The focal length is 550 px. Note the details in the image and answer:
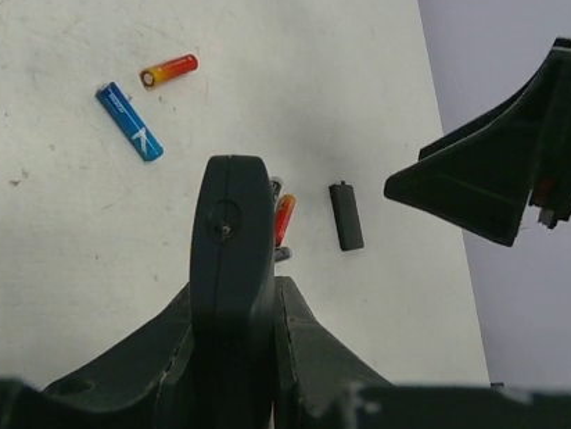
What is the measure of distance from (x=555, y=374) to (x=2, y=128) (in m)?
0.762

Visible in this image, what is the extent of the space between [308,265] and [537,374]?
51.9 centimetres

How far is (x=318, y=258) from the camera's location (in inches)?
16.49

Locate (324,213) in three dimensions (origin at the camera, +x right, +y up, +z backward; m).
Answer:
(0.032, 0.001, -0.443)

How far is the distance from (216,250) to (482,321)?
2.579ft

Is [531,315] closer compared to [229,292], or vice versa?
[229,292]

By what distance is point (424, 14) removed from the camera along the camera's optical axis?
34.70 inches

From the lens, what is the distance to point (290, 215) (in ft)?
1.237

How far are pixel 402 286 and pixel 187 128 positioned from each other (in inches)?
12.67

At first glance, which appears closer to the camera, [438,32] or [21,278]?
[21,278]

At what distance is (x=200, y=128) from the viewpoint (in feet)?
1.071

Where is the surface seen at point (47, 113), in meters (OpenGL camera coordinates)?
(-0.104, 0.044, -0.235)

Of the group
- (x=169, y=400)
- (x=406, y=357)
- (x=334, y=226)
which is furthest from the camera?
(x=406, y=357)

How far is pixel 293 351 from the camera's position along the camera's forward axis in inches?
3.57

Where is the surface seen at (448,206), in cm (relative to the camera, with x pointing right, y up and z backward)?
(9.2, 0.5, -31.1)

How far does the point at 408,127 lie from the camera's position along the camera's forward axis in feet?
2.233

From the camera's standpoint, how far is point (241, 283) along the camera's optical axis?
0.277 ft

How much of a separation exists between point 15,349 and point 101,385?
0.153m

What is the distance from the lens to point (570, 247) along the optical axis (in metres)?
0.752

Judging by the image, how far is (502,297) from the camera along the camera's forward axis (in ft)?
2.589

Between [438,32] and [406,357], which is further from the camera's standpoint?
[438,32]

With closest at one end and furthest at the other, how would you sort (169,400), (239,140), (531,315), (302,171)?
(169,400), (239,140), (302,171), (531,315)

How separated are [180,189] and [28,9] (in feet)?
0.377
